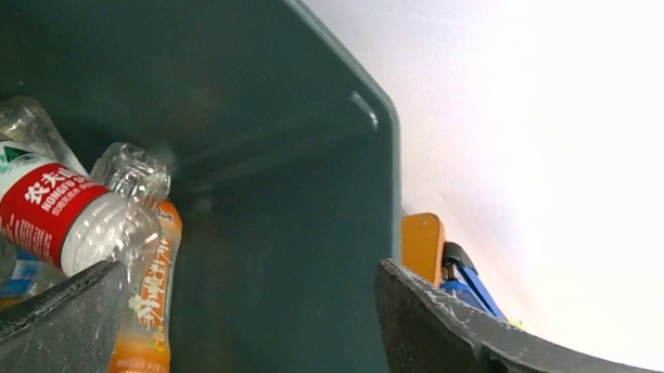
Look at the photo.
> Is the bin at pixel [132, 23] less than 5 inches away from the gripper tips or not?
no
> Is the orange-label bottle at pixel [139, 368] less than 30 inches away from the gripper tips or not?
yes
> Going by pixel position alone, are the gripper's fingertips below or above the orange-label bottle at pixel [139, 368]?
above
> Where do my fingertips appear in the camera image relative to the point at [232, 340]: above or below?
above
